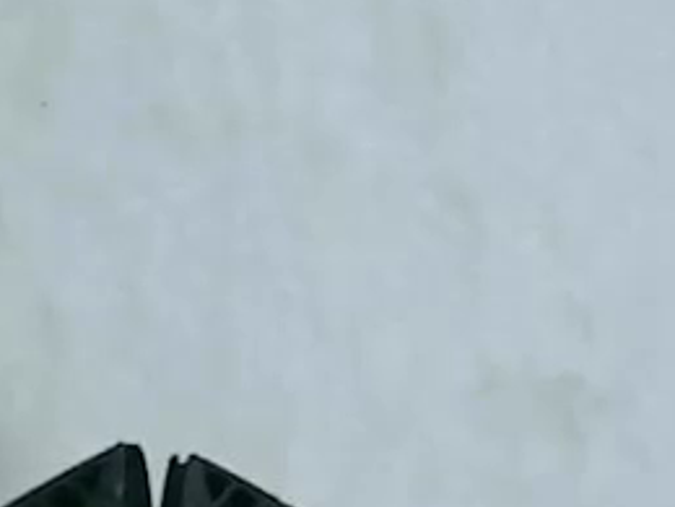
What's the distance from my viewpoint to the point at (328, 497)?
a: 196 millimetres
b: 46 millimetres
c: 22 millimetres
d: 94 millimetres
Answer: a
I want the one farther from the camera, the point at (219, 61) or the point at (549, 136).
a: the point at (549, 136)
b: the point at (219, 61)
Answer: a
Is the point at (468, 71) located more distant from the camera compared to the point at (40, 269)?
a: No
b: Yes
Answer: b
Quick one: depth of the point at (398, 391)?
a: 120 millimetres
b: 205 millimetres
Answer: b
Could you tell me how far apart the point at (328, 497) and the point at (468, 71) really are?
a: 146 millimetres
b: 47 millimetres
c: 257 millimetres
d: 83 millimetres
Answer: d
Camera distance of the point at (564, 492)?
a: 219 millimetres
b: 433 millimetres
c: 857 millimetres
d: 1696 millimetres
Answer: a
What distance is there between the point at (219, 61) and the point at (398, 391)?
a: 32 millimetres
b: 64 millimetres
c: 259 millimetres
d: 129 millimetres
Answer: b
